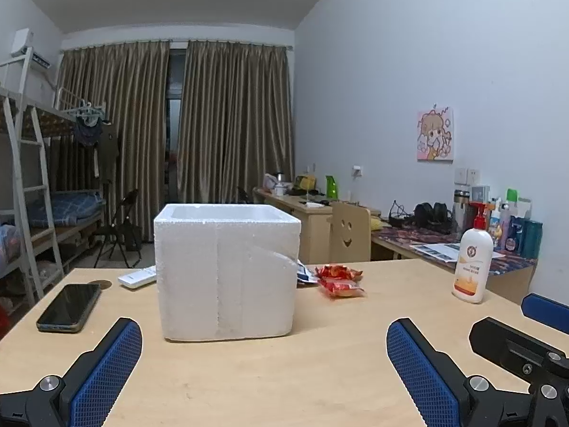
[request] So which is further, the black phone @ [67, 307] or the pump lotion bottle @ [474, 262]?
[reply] the pump lotion bottle
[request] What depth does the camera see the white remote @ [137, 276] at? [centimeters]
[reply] 52.6 centimeters
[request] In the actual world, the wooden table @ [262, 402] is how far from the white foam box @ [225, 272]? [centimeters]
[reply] 15.6 centimeters
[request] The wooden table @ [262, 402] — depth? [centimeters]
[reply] 25.8 centimeters
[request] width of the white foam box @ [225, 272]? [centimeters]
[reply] 17.4 centimeters
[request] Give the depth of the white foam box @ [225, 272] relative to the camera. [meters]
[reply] 0.345 meters
